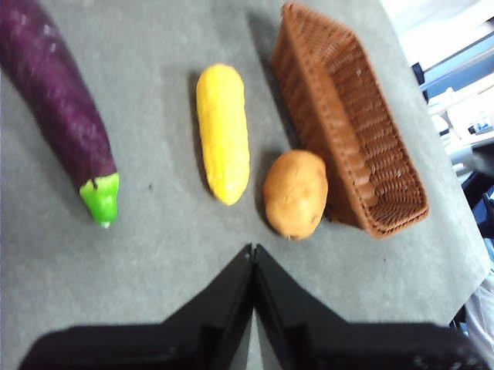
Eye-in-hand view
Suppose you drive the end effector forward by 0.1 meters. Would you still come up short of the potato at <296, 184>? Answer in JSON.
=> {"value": true}
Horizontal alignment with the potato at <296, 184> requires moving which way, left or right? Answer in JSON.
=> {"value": "right"}
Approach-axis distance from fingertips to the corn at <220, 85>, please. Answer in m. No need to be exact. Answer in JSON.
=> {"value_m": 0.21}
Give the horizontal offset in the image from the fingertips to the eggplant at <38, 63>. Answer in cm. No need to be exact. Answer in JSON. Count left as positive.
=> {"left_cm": 13}
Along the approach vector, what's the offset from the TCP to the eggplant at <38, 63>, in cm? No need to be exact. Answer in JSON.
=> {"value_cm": 11}
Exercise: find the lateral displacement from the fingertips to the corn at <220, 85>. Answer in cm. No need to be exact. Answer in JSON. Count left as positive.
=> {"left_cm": 3}
